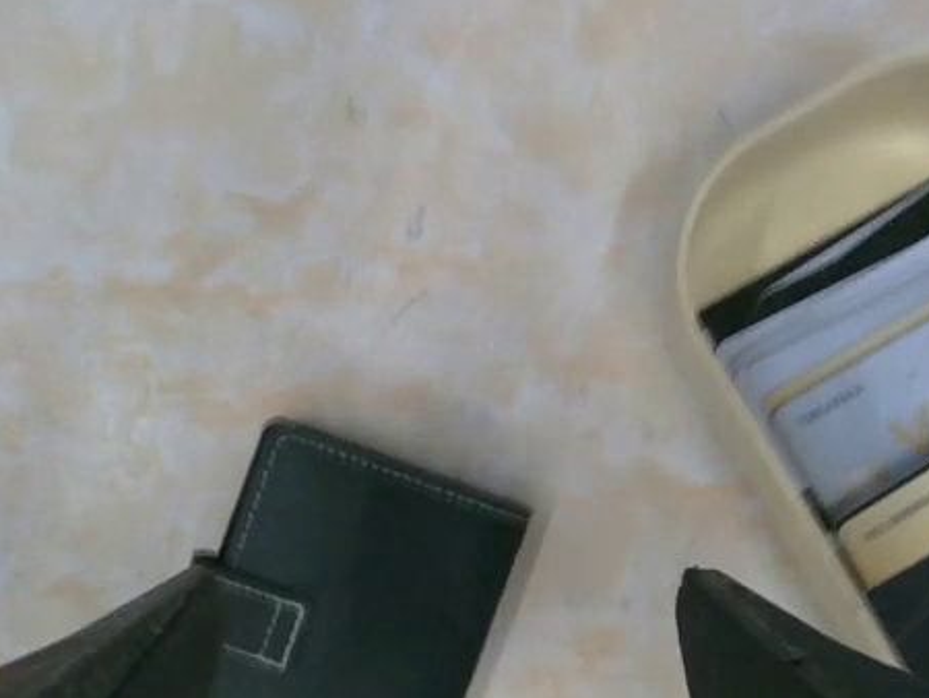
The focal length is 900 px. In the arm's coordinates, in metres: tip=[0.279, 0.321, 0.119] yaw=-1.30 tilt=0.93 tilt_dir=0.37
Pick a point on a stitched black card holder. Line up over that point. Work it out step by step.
Stitched black card holder: pixel (370, 548)
Spot straight below the gripper: (499, 558)
Gap right in the image ≈ -0.035 m
Gap up in the image ≈ 0.002 m
Image right, in the arm's axes = (cos(yaw), sin(yaw)) = (cos(-1.30), sin(-1.30)) = (0.267, -0.964)
Image up, in the arm's axes = (-sin(yaw), cos(yaw)) = (0.964, 0.267)
Move = gap right · image right + gap up · image up = -0.035 · (0.267, -0.964) + 0.002 · (0.964, 0.267) = (-0.007, 0.034) m
Target = tip + move = (0.279, 0.321) + (-0.007, 0.034) = (0.272, 0.355) m
Length of the move = √((-0.007)² + 0.034²) = 0.035 m
Lined up to begin with (within 0.02 m)? 0.035 ≥ 0.02, so no
